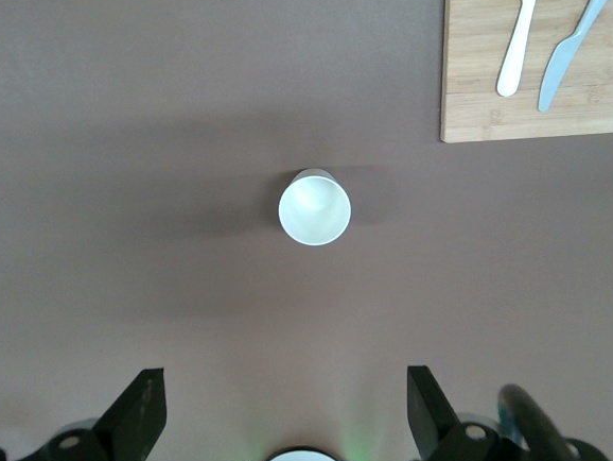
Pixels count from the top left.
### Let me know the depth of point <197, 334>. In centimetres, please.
58.8

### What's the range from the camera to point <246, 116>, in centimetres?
47.5

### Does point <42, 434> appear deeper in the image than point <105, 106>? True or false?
True.

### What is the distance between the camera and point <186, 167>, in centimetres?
49.8

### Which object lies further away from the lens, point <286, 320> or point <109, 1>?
point <286, 320>

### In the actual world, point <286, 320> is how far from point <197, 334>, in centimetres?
12.9

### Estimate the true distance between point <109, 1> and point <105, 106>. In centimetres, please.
11.0

